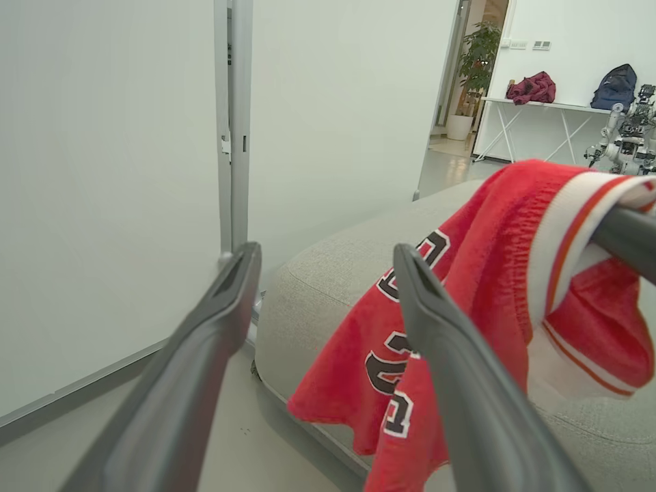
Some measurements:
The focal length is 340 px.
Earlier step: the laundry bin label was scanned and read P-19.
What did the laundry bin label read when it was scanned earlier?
It read P-19.
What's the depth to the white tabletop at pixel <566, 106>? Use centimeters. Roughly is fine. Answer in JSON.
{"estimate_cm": 315}
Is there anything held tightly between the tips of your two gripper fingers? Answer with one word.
No
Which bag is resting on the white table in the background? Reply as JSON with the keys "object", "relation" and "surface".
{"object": "dark blue backpack", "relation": "on", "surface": "white table"}
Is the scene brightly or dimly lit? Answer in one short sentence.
The scene is brightly lit.
